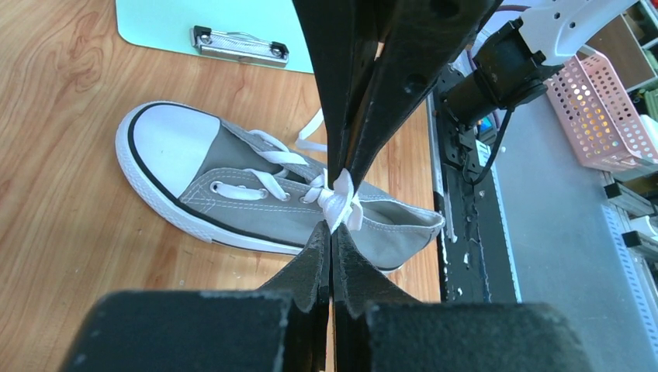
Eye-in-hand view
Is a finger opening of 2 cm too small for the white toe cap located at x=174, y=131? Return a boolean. True
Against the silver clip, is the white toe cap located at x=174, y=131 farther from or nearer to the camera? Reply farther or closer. closer
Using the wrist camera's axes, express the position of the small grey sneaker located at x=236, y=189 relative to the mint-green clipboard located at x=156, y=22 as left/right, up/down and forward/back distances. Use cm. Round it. right 9 / down 15 / back 7
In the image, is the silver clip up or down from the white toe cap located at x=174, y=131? up
